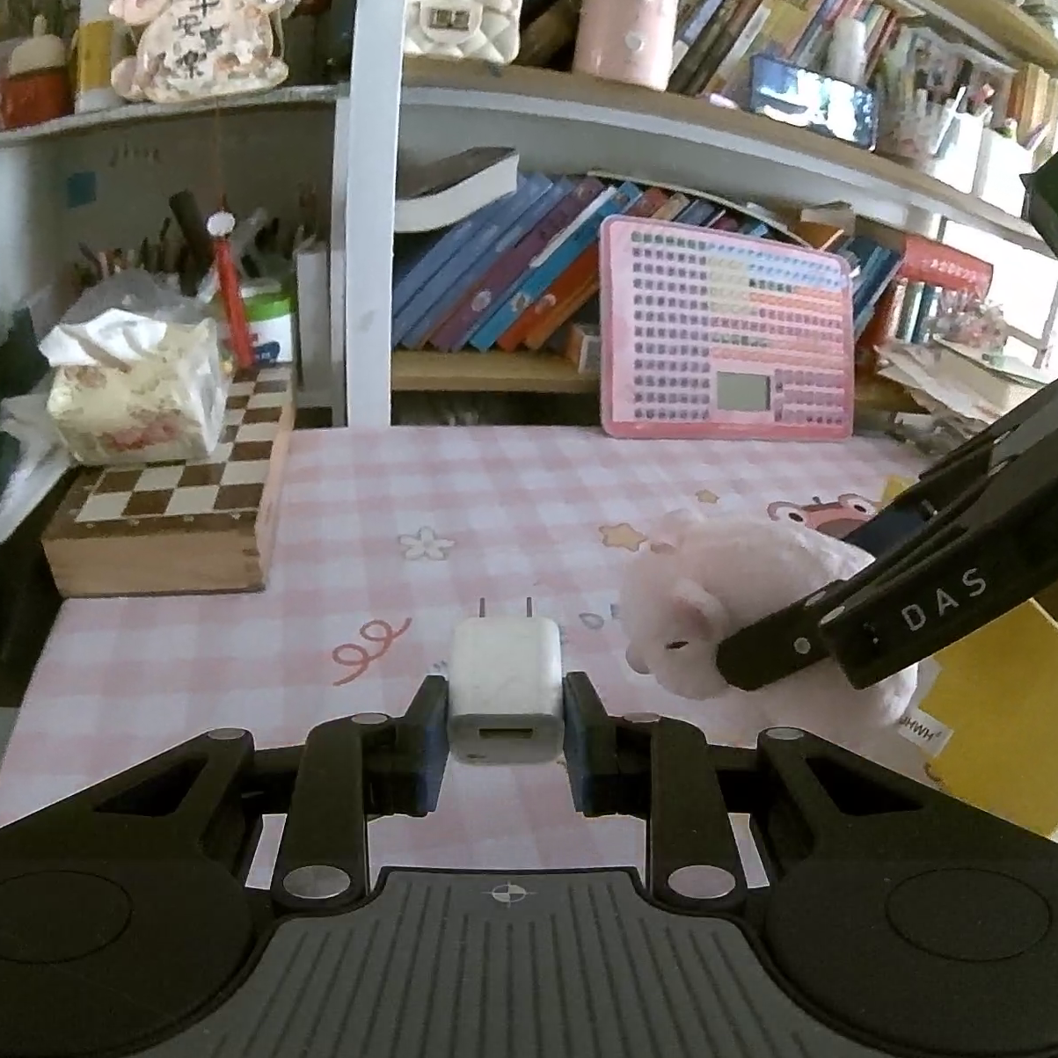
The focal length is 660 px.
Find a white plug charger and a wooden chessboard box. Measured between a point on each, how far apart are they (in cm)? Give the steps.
White plug charger: at (506, 682), depth: about 13.8 cm
Wooden chessboard box: at (176, 514), depth: about 35.9 cm
Difference across the image: about 20.5 cm
Depth difference = 35.9 - 13.8 = 22.1 cm
Straight-line distance = sqrt(difference across the image^2 + depth difference^2) = sqrt(20.5^2 + 22.1^2) = 30.1 cm
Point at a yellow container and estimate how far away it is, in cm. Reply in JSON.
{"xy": [1029, 717], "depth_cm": 23.9}
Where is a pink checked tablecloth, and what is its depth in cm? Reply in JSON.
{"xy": [510, 497], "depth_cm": 50.3}
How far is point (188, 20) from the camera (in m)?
0.344
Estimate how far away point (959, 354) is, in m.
0.669
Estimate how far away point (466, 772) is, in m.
0.293
